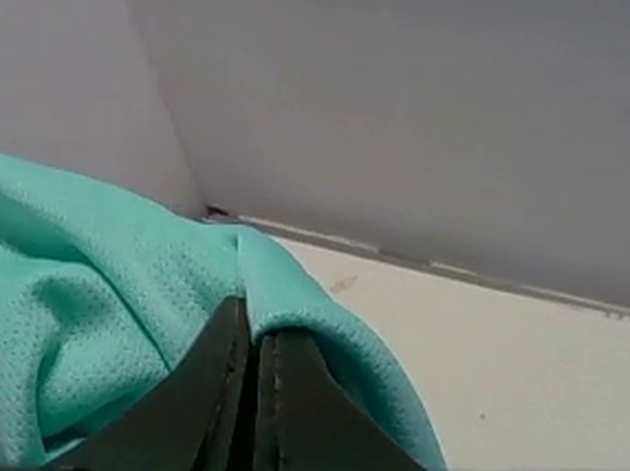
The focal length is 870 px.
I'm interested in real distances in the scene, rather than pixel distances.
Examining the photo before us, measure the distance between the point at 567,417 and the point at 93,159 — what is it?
25.58 inches

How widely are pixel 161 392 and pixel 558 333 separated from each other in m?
0.831

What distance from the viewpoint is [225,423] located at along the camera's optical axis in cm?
9.1

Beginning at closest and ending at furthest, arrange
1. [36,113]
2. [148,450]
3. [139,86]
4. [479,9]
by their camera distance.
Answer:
[148,450] < [479,9] < [36,113] < [139,86]

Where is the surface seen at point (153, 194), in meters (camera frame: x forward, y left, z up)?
(1.190, 0.224, 0.056)

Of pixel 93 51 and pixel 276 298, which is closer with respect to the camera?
pixel 276 298

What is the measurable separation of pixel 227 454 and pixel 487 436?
2.471 feet

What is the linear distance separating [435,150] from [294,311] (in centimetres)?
83.5

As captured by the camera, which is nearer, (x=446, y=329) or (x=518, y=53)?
(x=518, y=53)

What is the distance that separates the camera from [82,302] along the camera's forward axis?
0.151 m

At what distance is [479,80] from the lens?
85.6cm

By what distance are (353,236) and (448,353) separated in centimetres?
27.2

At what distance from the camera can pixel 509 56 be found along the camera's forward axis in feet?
2.683

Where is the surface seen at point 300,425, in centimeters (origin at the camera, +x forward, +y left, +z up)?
(8.9, 0.1, -2.0)

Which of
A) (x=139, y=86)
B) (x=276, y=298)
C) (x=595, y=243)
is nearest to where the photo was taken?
(x=276, y=298)

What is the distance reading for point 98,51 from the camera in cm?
106.8

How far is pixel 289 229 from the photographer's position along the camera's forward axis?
3.790 feet

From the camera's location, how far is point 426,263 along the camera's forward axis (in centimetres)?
105.9

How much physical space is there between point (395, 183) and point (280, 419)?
933mm

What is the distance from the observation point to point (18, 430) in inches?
5.17

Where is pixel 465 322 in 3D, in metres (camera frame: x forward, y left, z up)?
(0.925, -0.161, -0.093)

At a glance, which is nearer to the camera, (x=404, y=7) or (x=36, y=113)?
(x=404, y=7)

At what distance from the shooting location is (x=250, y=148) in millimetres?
1134
